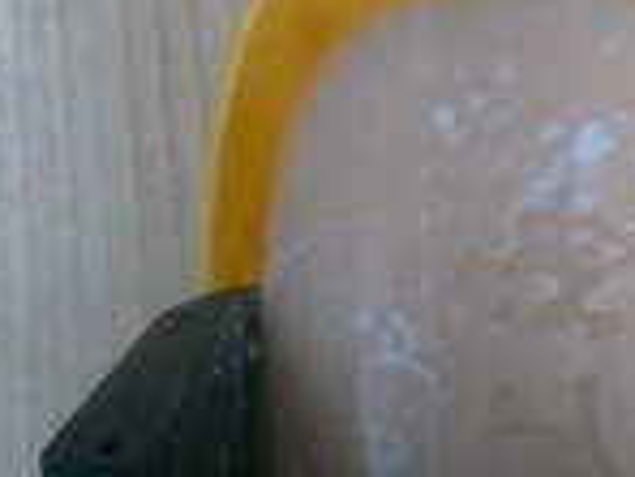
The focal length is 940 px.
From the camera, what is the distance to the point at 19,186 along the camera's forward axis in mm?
183

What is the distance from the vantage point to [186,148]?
17.7cm

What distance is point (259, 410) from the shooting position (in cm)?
8.9

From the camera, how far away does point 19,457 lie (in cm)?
17.4

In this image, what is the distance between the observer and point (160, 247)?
175mm

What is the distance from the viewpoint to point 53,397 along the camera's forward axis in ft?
0.573

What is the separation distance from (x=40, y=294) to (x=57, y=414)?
0.022 m

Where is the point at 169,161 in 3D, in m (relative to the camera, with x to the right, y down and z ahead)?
(-0.026, -0.014, 0.178)

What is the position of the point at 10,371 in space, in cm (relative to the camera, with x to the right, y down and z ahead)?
(-5.4, 2.4, 17.7)

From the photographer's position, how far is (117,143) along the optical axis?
180 mm

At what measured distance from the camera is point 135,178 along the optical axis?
178 mm

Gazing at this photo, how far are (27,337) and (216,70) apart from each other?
2.32 inches

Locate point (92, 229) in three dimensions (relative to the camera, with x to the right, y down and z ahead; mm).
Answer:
(-40, -1, 178)

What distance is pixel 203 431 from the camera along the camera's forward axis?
0.252ft
